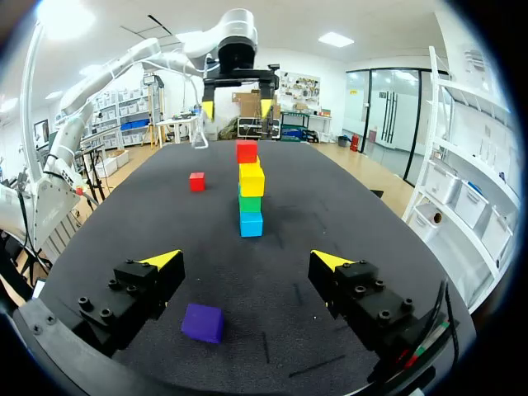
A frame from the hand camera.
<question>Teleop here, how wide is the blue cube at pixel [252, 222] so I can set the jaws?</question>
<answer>The blue cube at pixel [252, 222] has a width of 3.1 centimeters.</answer>
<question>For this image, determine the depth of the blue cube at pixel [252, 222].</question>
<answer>The blue cube at pixel [252, 222] is at a depth of 23.7 centimeters.</answer>
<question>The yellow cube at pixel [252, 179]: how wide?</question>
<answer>Edge to edge, the yellow cube at pixel [252, 179] spans 3.1 centimeters.</answer>
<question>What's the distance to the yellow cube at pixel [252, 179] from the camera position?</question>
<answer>The yellow cube at pixel [252, 179] has a depth from the camera of 22.1 centimeters.</answer>
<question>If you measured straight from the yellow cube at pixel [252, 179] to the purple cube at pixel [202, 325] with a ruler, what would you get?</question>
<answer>The segment joining the yellow cube at pixel [252, 179] and the purple cube at pixel [202, 325] has a length of 17.4 centimeters.</answer>
